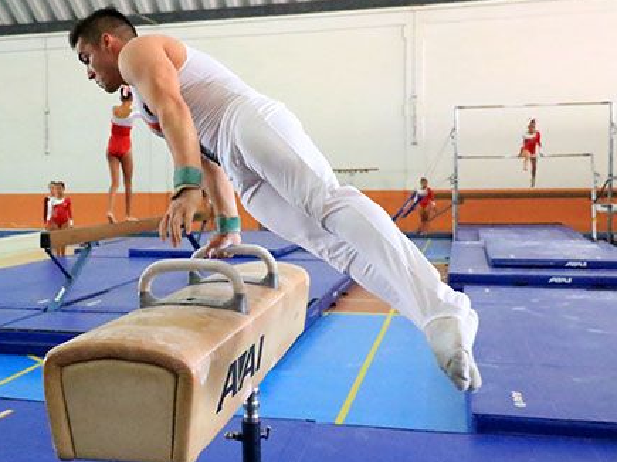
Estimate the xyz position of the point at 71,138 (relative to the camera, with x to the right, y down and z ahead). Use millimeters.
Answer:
(-4743, -1860, 13398)

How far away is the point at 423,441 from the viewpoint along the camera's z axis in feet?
7.87

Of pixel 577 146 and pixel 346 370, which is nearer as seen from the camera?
pixel 346 370

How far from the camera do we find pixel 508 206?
11.8 metres

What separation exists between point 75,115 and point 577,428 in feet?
41.6

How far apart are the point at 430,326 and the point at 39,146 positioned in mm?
13341

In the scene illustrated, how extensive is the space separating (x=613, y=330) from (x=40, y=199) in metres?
12.2

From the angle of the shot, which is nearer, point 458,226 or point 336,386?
point 336,386

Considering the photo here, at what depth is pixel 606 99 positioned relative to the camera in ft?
36.7

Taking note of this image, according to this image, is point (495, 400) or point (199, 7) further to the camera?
point (199, 7)

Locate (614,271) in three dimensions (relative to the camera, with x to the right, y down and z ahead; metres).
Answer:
(2.48, 0.33, 5.49)

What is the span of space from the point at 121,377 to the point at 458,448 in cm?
155

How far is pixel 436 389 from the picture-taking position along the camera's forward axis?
3.36 meters

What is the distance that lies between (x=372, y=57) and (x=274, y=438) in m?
10.4

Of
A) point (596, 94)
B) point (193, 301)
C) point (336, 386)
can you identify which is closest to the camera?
point (193, 301)

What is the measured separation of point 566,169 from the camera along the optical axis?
1147 cm

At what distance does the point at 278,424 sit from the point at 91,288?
10.9 feet

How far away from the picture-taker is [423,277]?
5.93ft

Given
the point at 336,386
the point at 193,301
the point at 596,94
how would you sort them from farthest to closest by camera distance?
1. the point at 596,94
2. the point at 336,386
3. the point at 193,301

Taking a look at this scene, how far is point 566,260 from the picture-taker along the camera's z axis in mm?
5709

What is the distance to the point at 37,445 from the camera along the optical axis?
242 cm

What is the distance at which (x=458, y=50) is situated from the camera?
38.4 ft

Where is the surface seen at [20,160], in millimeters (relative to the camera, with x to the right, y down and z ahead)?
(-5909, -1441, 13703)
